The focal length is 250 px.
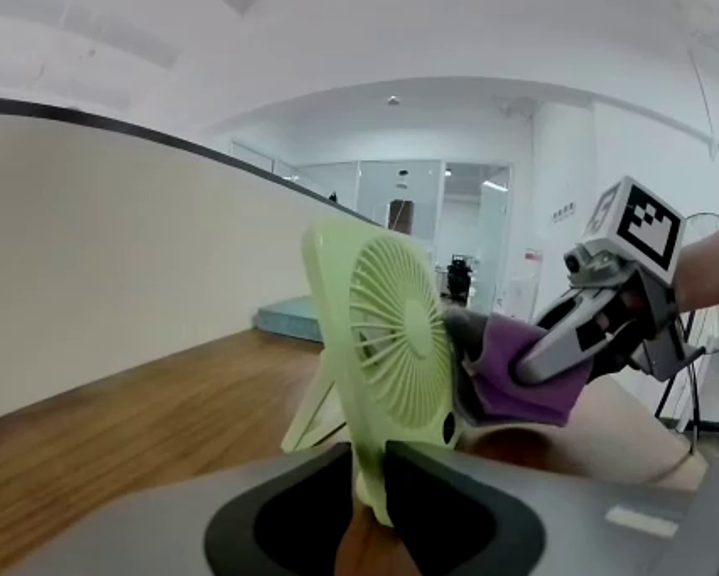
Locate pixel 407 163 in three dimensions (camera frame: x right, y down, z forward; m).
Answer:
(0.657, -1.773, 3.431)

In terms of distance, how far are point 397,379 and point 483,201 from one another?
3767 millimetres

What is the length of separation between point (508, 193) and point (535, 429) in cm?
346.1

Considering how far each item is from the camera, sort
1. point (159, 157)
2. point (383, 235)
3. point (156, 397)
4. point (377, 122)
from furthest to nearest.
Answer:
point (377, 122) > point (159, 157) > point (156, 397) > point (383, 235)

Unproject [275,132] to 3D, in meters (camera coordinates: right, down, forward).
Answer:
(-1.216, -2.285, 3.427)

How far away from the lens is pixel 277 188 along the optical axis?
1.464 feet

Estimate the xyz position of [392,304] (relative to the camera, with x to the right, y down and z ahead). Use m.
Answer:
(0.017, 0.009, 0.133)

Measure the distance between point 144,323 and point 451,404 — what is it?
0.33 metres

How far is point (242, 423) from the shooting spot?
17.9cm

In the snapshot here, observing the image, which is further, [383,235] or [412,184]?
[412,184]

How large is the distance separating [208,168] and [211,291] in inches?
6.67

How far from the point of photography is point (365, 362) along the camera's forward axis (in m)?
0.11

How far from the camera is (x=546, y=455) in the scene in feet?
0.49

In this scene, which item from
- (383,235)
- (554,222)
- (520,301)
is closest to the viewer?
(383,235)

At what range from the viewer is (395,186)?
11.639 ft

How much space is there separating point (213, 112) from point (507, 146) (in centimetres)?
343.6

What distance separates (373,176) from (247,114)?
1.97 metres

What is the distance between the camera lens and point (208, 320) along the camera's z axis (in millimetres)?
334

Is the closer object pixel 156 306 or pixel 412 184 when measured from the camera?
pixel 156 306

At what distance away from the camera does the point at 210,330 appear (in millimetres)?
337

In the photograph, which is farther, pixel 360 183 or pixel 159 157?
pixel 360 183

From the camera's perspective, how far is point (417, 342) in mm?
146

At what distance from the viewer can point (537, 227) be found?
2.43 meters
